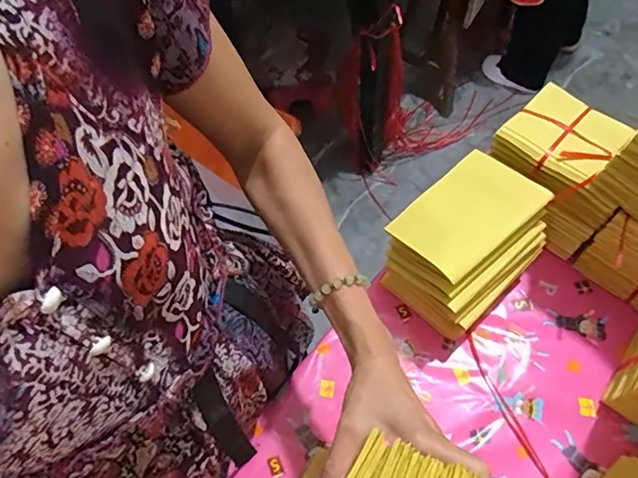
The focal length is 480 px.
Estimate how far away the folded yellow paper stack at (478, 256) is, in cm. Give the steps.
Endpoints: (522, 176), (404, 304)
True span: about 21.8 cm
Span in pixels = sqrt((522 - 404)^2 + (304 - 176)^2) = 174 px
Depth = focal length * true span / span in pixels = 480 * 21.8 / 174 = 60.1 cm
